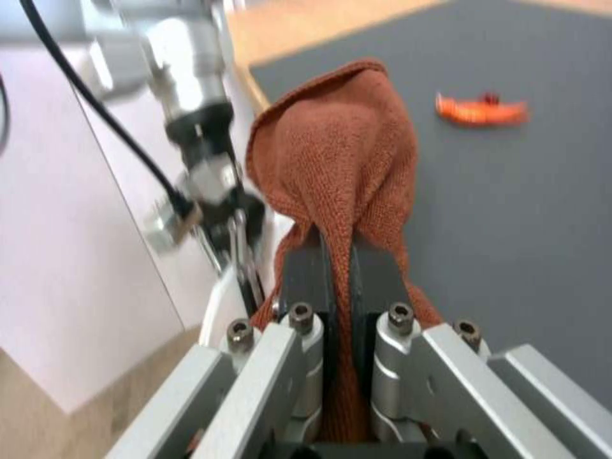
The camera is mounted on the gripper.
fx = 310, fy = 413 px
What is the distance between the camera and the towel at (345, 153)? -> About 138 mm.
Estimate the distance between the camera and the point at (2, 261). -> About 779 mm.
what is distance of the point at (415, 43) to the camera -> About 393 mm.
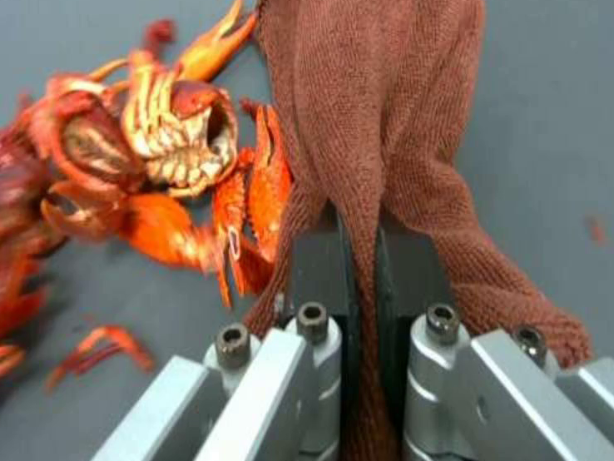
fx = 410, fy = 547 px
What is the distance between the camera and the red-brown towel at (373, 66)? -> About 145 mm.
Estimate the distance between the camera and the point at (344, 50). -> About 151 mm.
what is distance of the point at (534, 40) to the camera -> About 193 mm.
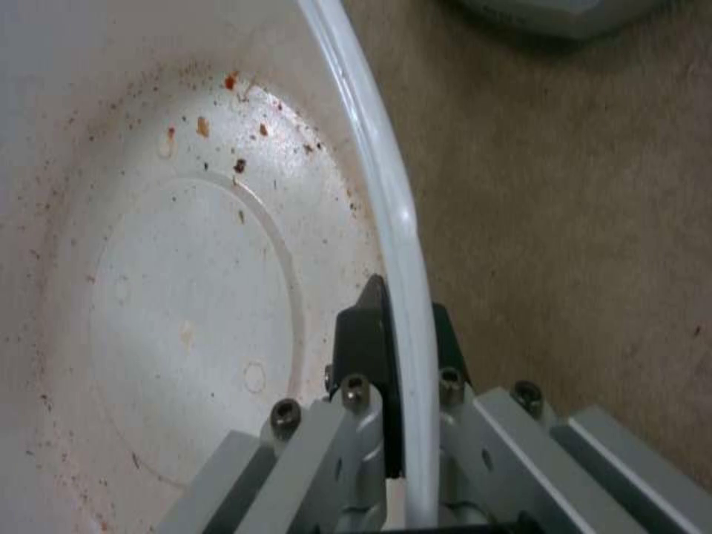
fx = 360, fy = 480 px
What is the distance between the camera and the point at (555, 173)? -> About 616 mm.
Estimate the distance between the camera and the point at (589, 228). -> About 597 mm.
what is distance of the point at (611, 360) to the camera -> About 578 mm.
